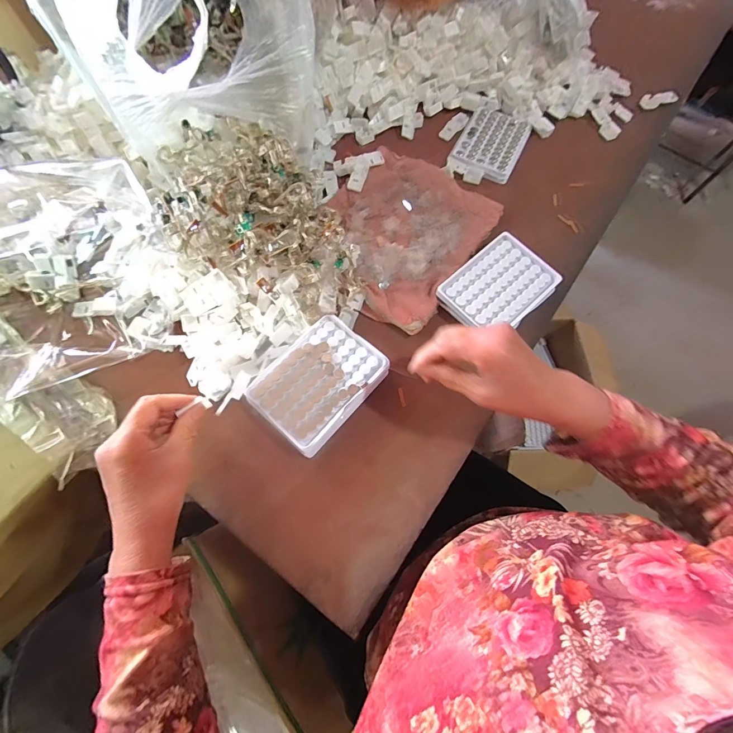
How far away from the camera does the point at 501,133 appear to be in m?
0.530

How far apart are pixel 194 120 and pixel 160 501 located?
1.500ft

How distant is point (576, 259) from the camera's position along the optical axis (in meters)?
0.482

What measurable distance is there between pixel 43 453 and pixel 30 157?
383mm

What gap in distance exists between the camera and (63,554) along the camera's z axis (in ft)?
1.353

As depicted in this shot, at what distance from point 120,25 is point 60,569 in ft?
1.872

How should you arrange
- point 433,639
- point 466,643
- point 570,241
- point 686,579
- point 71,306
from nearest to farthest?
1. point 686,579
2. point 466,643
3. point 433,639
4. point 71,306
5. point 570,241

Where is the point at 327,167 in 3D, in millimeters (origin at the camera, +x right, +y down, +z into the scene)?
(-58, -292, 522)

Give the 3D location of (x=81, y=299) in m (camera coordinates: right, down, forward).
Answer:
(-0.345, -0.081, 0.431)

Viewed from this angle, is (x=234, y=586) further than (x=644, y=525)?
Yes

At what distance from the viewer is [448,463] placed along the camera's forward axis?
0.373 metres

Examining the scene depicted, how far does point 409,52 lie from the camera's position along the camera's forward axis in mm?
528

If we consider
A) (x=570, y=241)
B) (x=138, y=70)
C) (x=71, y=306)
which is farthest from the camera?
(x=570, y=241)

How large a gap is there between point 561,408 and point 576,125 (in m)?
0.517

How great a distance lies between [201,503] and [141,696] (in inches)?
5.82

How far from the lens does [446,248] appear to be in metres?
0.455

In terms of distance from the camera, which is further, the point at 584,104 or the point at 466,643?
the point at 584,104

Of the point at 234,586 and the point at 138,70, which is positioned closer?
the point at 138,70

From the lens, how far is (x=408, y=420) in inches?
15.47

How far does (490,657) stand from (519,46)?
0.763 metres

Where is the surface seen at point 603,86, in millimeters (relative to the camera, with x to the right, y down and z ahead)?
(376, -443, 563)

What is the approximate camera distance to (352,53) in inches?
20.34

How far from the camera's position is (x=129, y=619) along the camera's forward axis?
0.822 ft
